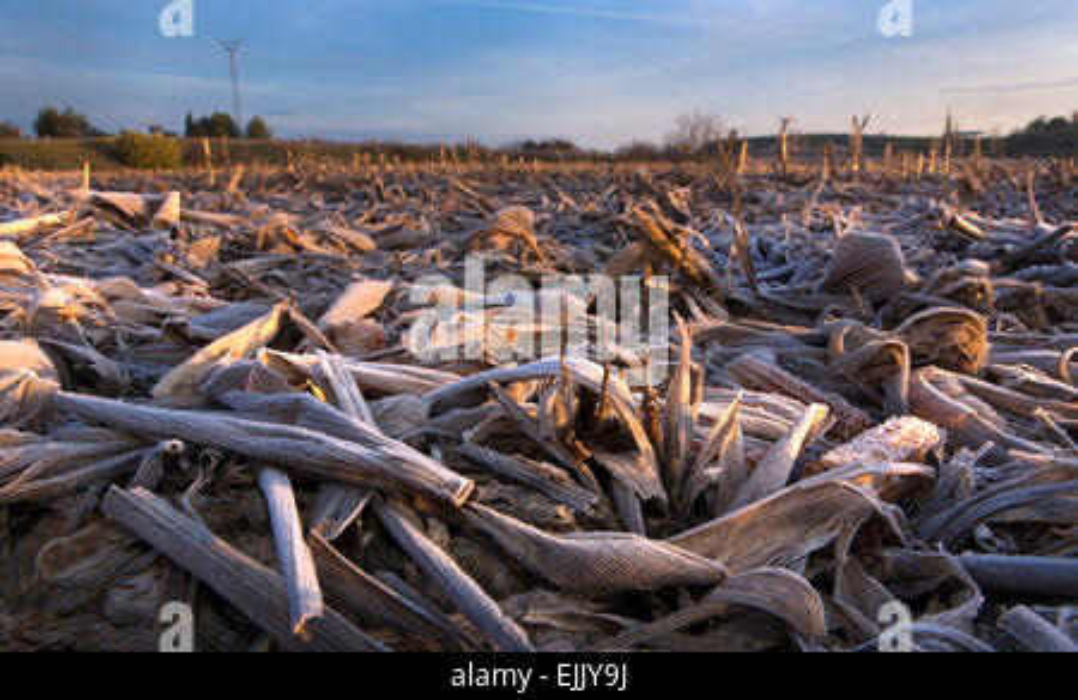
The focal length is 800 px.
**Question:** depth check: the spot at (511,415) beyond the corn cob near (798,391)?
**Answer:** No.

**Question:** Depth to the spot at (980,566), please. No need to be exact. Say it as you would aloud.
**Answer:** Fifty-four centimetres.

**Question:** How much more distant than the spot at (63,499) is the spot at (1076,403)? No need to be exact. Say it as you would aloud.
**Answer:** Twenty-one centimetres.

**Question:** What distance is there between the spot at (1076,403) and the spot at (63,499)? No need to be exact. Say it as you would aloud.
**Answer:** Eighty-four centimetres.

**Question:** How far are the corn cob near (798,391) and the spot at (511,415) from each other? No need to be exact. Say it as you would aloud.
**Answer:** Twenty-nine centimetres.

